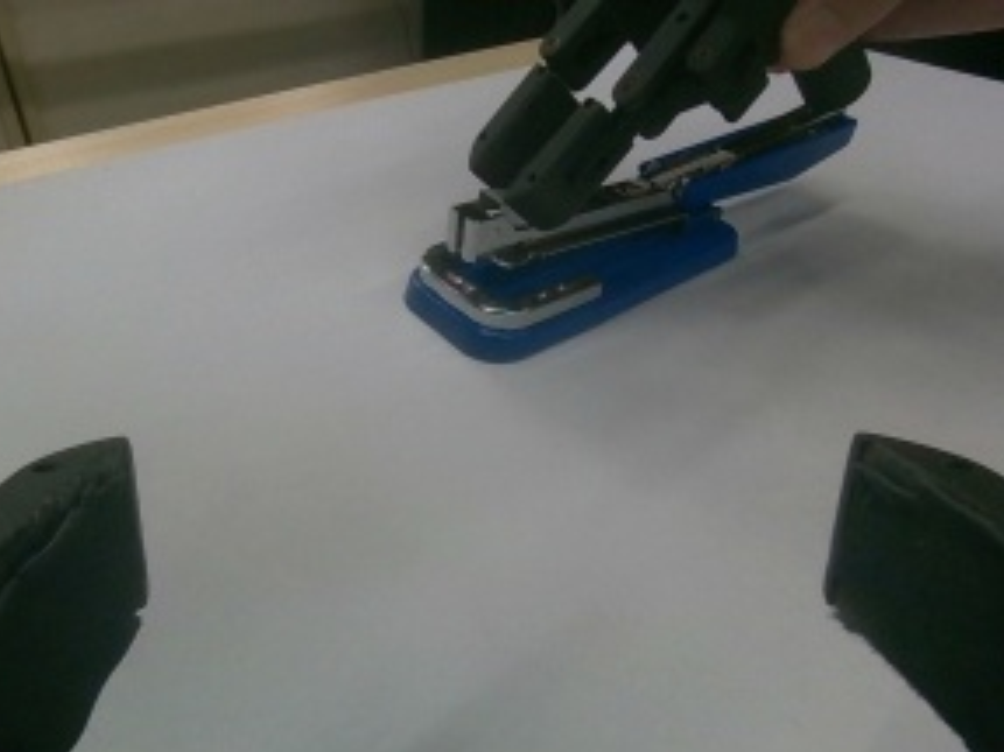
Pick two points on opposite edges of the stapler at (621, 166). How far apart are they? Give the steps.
Actual size: about 10.3 cm
Opposite edges: (528, 70), (715, 263)
Size in the image = sqrt((715 - 528)^2 + (263 - 70)^2) = 269 px
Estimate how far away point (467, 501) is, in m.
0.20
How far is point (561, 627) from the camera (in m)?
0.17
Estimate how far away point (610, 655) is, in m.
0.17
